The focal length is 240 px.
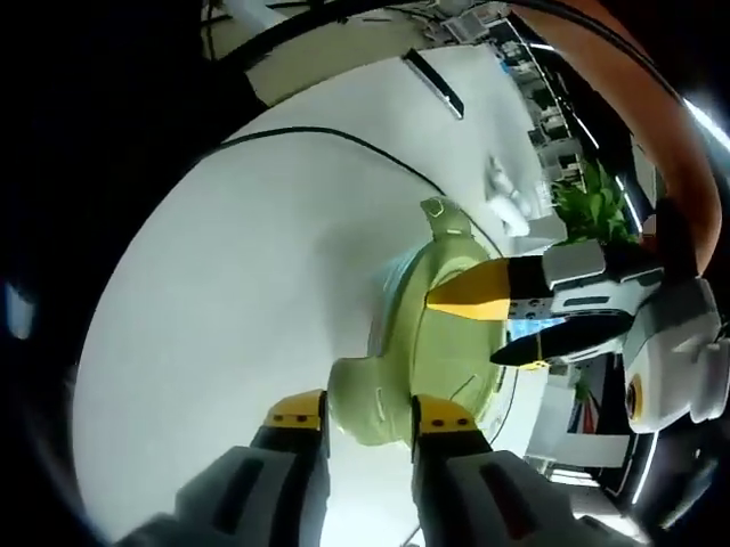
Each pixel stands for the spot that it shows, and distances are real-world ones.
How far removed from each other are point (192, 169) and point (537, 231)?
26.05 inches

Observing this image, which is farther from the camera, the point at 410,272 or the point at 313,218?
the point at 313,218

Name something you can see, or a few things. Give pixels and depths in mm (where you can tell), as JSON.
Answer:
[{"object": "food storage container", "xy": [439, 331], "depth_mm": 150}, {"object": "green plant", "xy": [600, 206]}]

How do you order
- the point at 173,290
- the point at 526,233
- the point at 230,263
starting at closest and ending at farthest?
the point at 173,290 < the point at 230,263 < the point at 526,233

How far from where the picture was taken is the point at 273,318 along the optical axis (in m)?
0.148

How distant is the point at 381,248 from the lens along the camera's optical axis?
0.214 m

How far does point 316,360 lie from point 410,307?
0.288 feet

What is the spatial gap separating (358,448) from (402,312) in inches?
6.06

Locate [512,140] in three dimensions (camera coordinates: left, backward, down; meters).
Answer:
(-0.505, -0.684, -0.520)

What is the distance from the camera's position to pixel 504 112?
2.388 feet

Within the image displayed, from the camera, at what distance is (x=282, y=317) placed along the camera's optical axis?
0.498 ft

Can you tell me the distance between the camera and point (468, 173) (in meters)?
0.351

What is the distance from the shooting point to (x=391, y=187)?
229mm

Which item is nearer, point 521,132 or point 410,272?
point 410,272

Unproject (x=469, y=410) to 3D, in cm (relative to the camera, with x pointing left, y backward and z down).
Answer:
(-7.6, -16.8, 10.8)

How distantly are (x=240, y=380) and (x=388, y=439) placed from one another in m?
0.098

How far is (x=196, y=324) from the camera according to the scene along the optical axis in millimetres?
113

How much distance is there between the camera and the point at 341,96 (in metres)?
0.191
